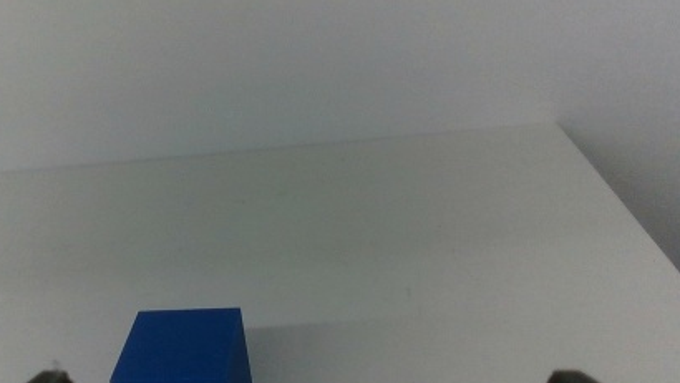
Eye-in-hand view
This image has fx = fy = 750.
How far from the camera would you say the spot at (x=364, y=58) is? ~0.613 m
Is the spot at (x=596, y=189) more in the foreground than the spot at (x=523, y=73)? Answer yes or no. yes
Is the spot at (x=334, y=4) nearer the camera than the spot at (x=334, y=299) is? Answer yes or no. no
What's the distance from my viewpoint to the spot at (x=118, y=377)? ~0.300 m
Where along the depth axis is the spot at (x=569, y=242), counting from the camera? ~0.480 m
